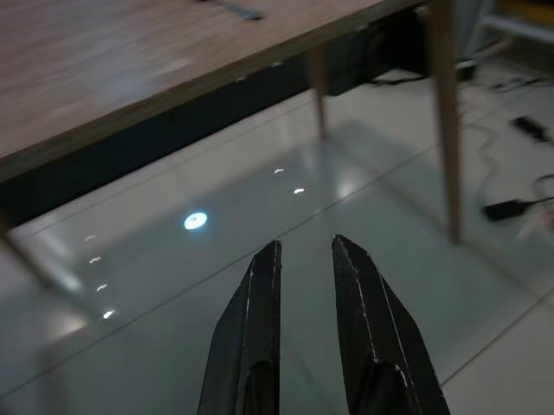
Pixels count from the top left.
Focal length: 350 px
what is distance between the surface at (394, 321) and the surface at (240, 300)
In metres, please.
I get 0.034 m.

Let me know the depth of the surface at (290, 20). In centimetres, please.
It's 36.8 cm away.

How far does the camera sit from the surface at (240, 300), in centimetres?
Roughly 8.0 cm from the viewpoint.

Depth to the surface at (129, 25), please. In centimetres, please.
About 40.3 cm from the camera.

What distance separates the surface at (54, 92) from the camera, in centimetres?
32.6 cm, roughly.

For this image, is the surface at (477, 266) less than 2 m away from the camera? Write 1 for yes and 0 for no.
1

